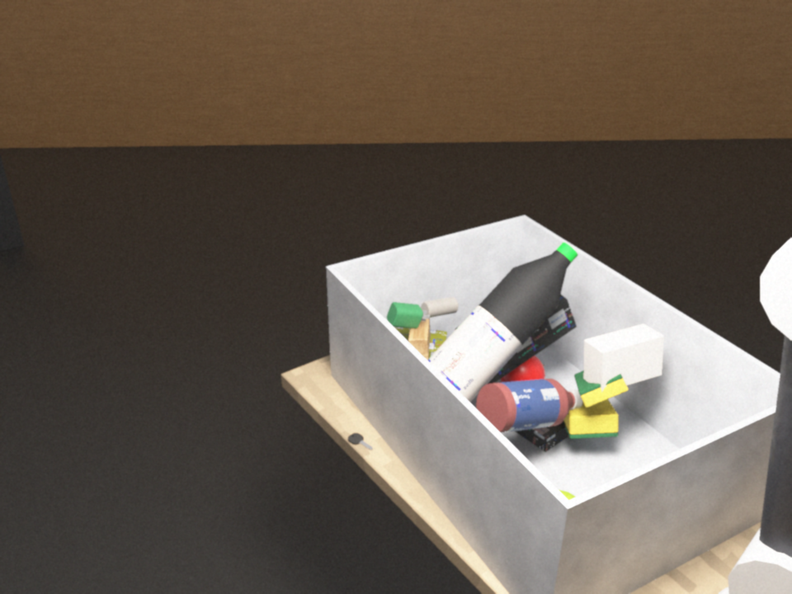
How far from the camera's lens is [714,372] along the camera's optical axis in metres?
1.141

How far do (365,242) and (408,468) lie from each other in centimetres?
241.4

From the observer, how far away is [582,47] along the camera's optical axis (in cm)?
440.1

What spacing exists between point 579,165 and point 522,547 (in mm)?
3653

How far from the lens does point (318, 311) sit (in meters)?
3.069

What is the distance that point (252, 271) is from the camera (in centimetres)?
332.9

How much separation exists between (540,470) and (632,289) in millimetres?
315

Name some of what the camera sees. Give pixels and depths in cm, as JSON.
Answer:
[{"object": "bottle", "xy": [526, 403], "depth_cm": 111.1}, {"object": "sponge", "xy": [592, 421], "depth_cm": 118.1}]

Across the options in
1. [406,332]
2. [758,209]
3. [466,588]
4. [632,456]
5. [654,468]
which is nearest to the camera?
[654,468]

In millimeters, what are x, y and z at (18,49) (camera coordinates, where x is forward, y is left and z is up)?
(4250, 2013, 1318)

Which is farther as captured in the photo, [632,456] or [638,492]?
[632,456]

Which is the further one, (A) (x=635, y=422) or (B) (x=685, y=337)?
(A) (x=635, y=422)

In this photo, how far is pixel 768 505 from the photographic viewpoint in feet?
2.752

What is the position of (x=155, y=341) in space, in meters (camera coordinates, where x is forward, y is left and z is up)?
(2.886, 0.871, -0.163)

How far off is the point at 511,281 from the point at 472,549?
14.87 inches

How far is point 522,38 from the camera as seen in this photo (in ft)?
14.298

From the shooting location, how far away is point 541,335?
1264mm

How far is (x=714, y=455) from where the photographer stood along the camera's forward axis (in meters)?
0.958
